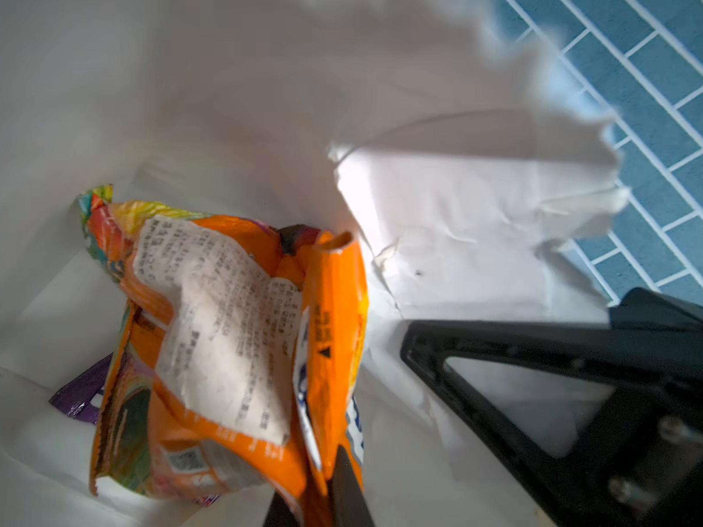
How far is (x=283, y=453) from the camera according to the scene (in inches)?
2.59

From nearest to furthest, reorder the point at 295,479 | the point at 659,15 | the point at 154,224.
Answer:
the point at 295,479
the point at 154,224
the point at 659,15

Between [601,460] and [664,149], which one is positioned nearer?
[601,460]

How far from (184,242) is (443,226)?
7.5cm

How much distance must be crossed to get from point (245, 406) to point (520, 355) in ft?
0.269

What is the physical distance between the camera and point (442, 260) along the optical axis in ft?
0.289

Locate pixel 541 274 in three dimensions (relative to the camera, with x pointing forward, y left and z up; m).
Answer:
(0.089, -0.052, -0.003)

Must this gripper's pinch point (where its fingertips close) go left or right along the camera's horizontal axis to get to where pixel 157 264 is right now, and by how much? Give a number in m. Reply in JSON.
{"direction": "left", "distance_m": 0.044}

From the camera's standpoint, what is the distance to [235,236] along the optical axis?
0.301 feet

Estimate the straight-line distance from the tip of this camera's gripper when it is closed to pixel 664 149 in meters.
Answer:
0.627

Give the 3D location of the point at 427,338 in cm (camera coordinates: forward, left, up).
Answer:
(10.6, -2.6, -2.5)

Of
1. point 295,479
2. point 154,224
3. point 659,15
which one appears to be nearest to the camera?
point 295,479

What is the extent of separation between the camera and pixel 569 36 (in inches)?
20.60

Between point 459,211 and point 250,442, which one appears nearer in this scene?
point 250,442

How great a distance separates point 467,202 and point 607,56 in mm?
603

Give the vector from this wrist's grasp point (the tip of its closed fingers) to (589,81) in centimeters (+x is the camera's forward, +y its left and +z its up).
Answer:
(42.3, -36.7, 31.3)

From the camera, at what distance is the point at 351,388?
7.3cm

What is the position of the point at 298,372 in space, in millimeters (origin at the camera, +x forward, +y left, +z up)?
(70, 13, -25)

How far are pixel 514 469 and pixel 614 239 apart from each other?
1.789 ft

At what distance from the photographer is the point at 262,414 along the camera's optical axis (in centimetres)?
6.9

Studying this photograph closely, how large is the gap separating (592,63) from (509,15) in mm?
150

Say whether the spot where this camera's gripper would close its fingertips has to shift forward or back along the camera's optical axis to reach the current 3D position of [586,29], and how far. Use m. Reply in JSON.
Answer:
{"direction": "forward", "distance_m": 0.424}

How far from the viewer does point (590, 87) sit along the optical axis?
0.514m

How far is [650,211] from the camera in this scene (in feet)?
1.613

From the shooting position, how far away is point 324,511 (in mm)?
62
